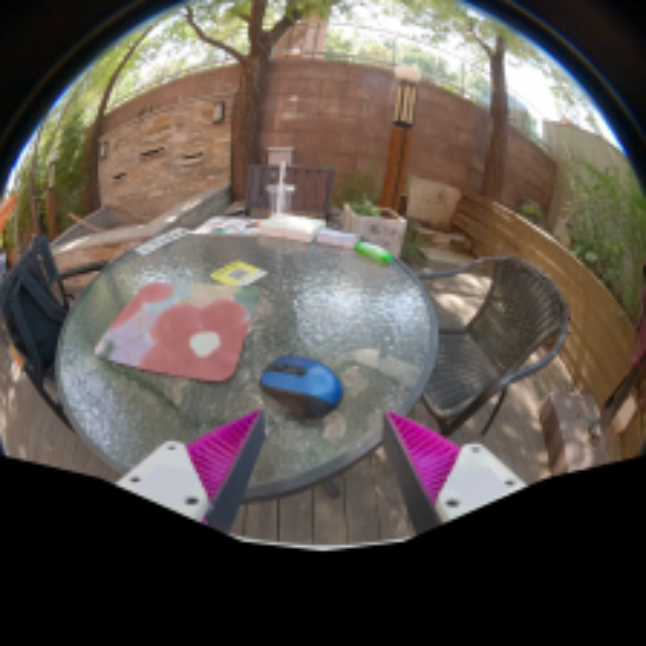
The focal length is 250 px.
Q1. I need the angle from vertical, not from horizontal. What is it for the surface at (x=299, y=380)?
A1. Around 79°

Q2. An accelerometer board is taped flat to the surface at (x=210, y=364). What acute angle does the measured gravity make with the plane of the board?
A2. Around 89°

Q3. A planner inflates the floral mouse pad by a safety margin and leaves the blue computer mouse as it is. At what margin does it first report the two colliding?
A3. Around 47 millimetres

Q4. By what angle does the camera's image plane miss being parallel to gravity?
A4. Around 39°

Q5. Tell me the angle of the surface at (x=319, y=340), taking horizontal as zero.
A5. Around 0°

